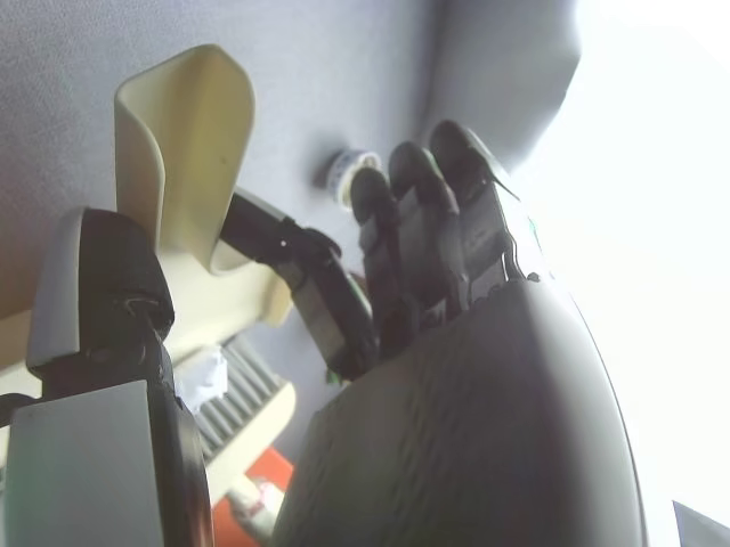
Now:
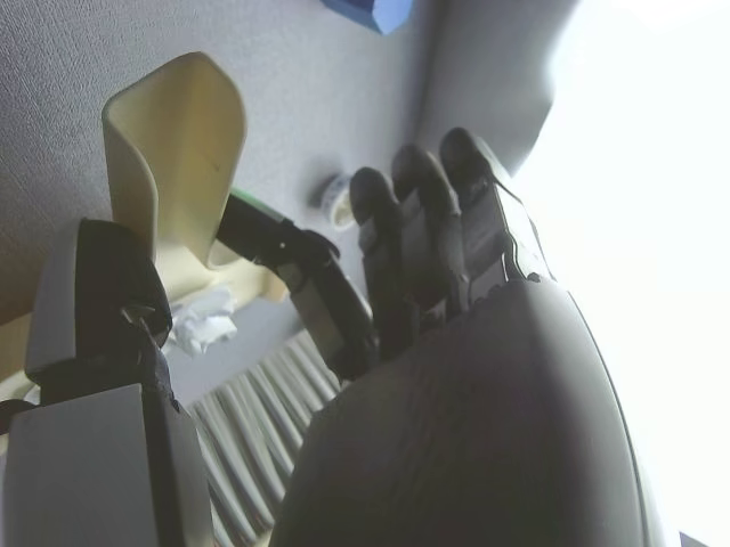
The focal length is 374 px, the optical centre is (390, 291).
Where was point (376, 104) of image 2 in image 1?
[383, 71]
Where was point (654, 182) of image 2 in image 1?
[693, 145]
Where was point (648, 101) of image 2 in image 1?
[686, 52]
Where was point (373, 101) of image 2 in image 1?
[379, 68]
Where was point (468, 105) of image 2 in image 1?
[484, 68]
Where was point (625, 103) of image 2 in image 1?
[660, 55]
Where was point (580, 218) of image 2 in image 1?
[610, 189]
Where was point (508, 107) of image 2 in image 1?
[529, 67]
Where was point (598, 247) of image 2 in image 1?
[630, 221]
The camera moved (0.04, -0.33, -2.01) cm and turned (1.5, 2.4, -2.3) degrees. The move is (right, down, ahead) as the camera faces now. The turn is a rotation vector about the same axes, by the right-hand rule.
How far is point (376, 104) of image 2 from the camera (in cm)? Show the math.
Same point in image 1: (383, 71)
Lens distortion: small
With the camera's turn undone = (383, 71) rotated by (-1.5, -2.4, 2.3) degrees = (376, 83)
Parallax in y = 83 - 104 = -21 px
Pixels from centre = 83 - 291 = -208 px
Depth = (focal length * move down - pixels from centre * move ahead) / parallax = (374 * (-0.33) - (-208) * (-2.01)) / (-21) = (-123.42 - 418.08) / (-21) = -541.5 / (-21) = 25.8 cm
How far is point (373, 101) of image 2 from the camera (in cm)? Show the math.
Same point in image 1: (379, 68)
Lens distortion: small
With the camera's turn undone = (379, 68) rotated by (-1.5, -2.4, 2.3) degrees = (372, 80)
Parallax in y = 80 - 101 = -21 px
Pixels from centre = 80 - 291 = -211 px
Depth = (focal length * move down - pixels from centre * move ahead) / parallax = (374 * (-0.33) - (-211) * (-2.01)) / (-21) = (-123.42 - 424.11) / (-21) = -547.53 / (-21) = 26.1 cm
